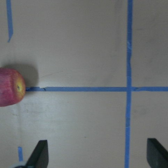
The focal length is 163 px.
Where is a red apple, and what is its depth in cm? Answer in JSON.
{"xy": [1, 86], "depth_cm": 28.6}
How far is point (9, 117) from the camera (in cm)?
36.6
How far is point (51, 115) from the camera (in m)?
0.358
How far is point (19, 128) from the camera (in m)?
0.369
